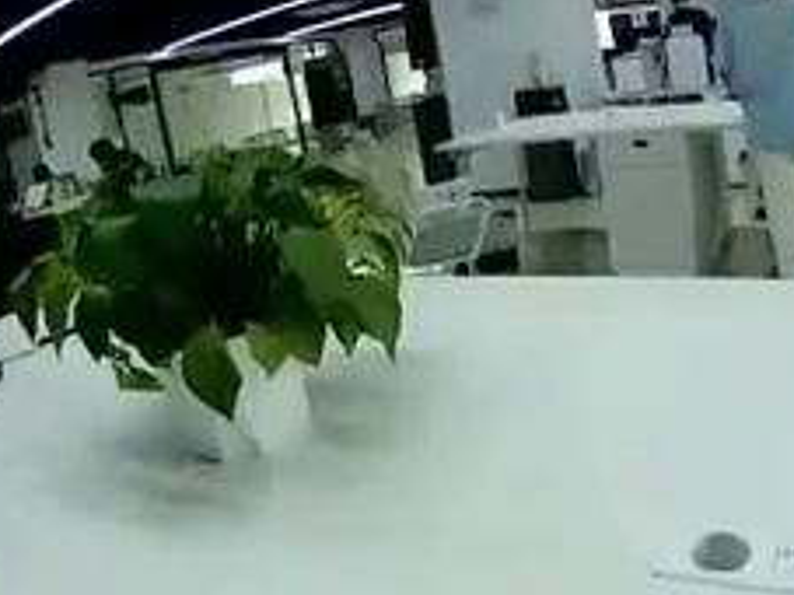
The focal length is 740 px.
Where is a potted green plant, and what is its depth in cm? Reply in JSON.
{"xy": [204, 281], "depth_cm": 59.1}
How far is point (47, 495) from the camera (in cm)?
70.7
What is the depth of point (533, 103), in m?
5.03
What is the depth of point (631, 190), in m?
3.00
